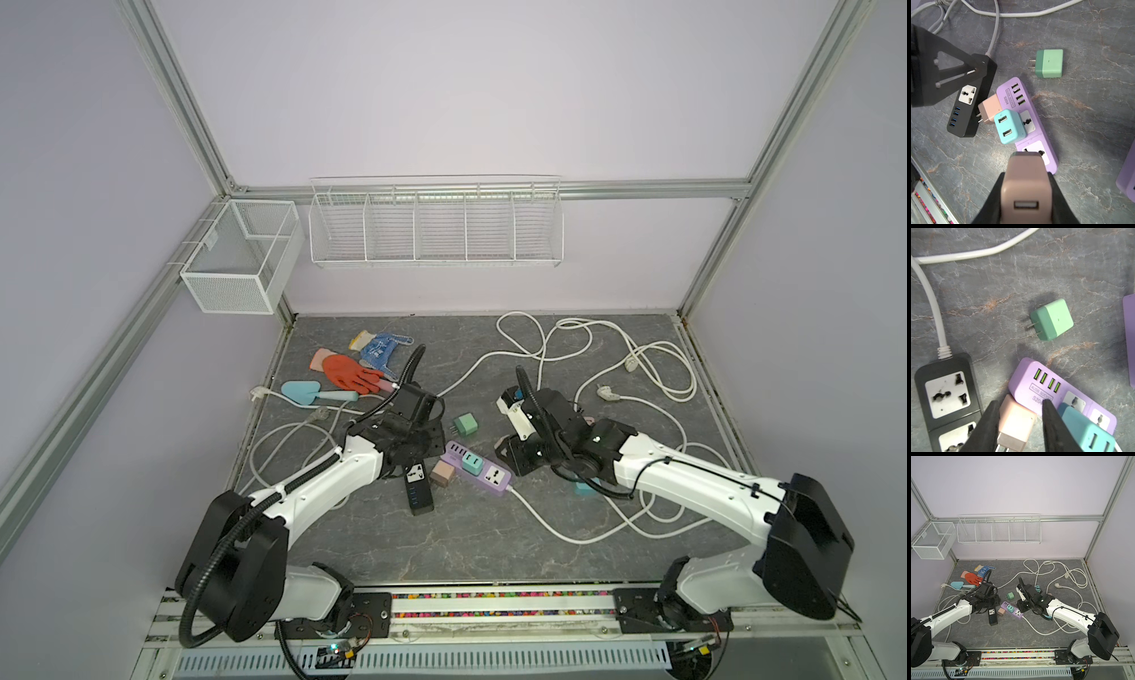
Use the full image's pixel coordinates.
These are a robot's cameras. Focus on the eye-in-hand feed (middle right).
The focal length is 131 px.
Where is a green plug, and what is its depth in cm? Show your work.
Pixel: (1051, 320)
Edges: (1034, 328), (1069, 313)
Span in the image = sqrt((1069 - 1034)^2 + (328 - 313)^2) = 38 px
True span: about 5.1 cm
Distance = focal length * true span / span in the image = 131 * 5.1 / 38 = 17.6 cm
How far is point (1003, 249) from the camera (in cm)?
17.8
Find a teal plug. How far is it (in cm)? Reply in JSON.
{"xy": [1083, 429], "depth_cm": 12.3}
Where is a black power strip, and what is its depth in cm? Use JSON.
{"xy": [946, 394], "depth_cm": 12.7}
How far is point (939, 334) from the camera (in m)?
0.143
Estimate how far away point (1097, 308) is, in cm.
22.5
